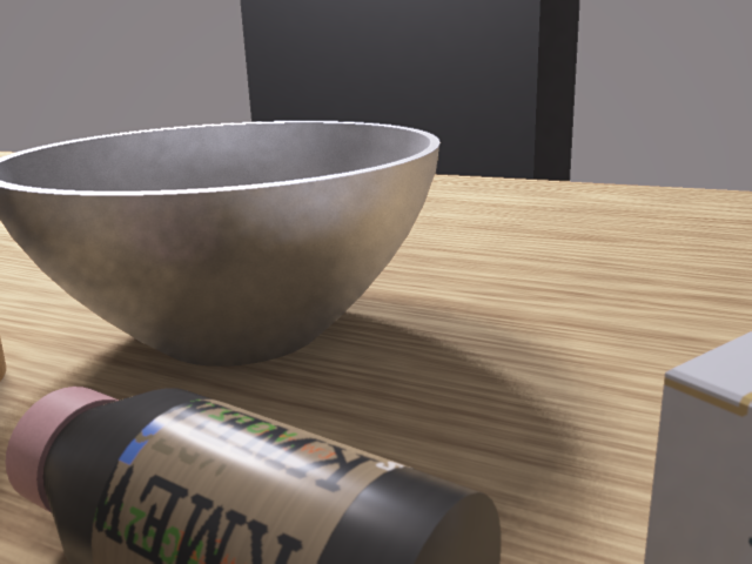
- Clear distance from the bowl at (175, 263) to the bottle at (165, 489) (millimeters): 42 mm
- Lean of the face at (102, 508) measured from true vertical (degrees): 29 deg
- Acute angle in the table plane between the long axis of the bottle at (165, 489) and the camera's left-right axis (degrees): 34 deg
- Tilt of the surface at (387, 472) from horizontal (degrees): 15 deg
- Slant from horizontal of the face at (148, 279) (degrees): 62 deg
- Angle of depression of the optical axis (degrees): 19 deg
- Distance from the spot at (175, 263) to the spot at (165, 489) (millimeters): 93 mm
